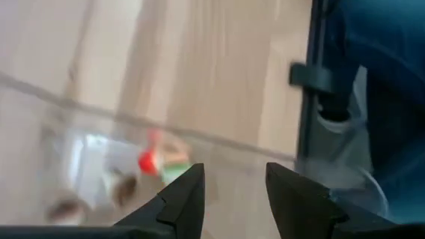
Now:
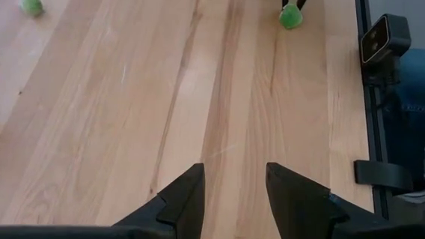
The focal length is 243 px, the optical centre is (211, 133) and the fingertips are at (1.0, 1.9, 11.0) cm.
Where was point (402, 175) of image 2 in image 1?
[333, 81]
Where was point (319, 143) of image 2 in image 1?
[261, 41]
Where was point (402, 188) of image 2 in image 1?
[330, 92]
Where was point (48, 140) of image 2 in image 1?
out of view
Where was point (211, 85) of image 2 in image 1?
out of view
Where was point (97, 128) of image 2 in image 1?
out of view
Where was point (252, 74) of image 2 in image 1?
out of view
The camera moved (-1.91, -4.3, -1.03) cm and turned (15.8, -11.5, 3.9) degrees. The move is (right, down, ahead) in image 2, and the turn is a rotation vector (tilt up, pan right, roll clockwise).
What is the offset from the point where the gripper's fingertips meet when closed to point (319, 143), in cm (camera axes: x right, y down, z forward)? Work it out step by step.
Match in image 1: (261, 41)
Lens distortion: small
Without the rotation = (261, 41) rotated by (-15.8, 11.5, -3.9) degrees = (306, 104)
Disparity in y = 104 - 143 = -39 px
Pixels from centre = 104 - 133 = -29 px
Depth = (focal length × move down - pixels from centre × move ahead) / disparity = (243 × (-4.3) - (-29) × (-1.03)) / (-39) = (-1044.9 - 29.87) / (-39) = -1074.77 / (-39) = 27.6 cm
Right of the camera = (x - centre x) × depth / focal length = (319 - 211) × 27.6 / 243 = 12.3 cm
Down from the camera = (y - centre y) × depth / focal length = (143 - 133) × 27.6 / 243 = 1.1 cm
Offset = (right, down, depth) - fingertips = (12.3, 1.1, 27.6) - (1.0, 1.9, 11.0) = (11.3, -0.8, 16.6) cm
Would the fingertips close on that exact spot? no
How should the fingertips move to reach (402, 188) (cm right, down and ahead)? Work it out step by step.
Match in image 1: (330, 92)
Lens distortion: small
Without the rotation = (330, 92) rotated by (-15.8, 11.5, -3.9) degrees = (395, 148)
Disparity in y = 148 - 188 = -40 px
Pixels from centre = 148 - 133 = 15 px
Depth = (focal length × move down - pixels from centre × move ahead) / disparity = (243 × (-4.3) - 15 × (-1.03)) / (-40) = (-1044.9 - (-15.45)) / (-40) = -1029.45 / (-40) = 25.7 cm
Right of the camera ≈ 20.5 cm
Down from the camera ≈ 5.8 cm
Offset = (right, down, depth) - fingertips = (20.5, 5.8, 25.7) - (1.0, 1.9, 11.0) = (19.5, 3.9, 14.7) cm
Would the fingertips close on that exact spot? no
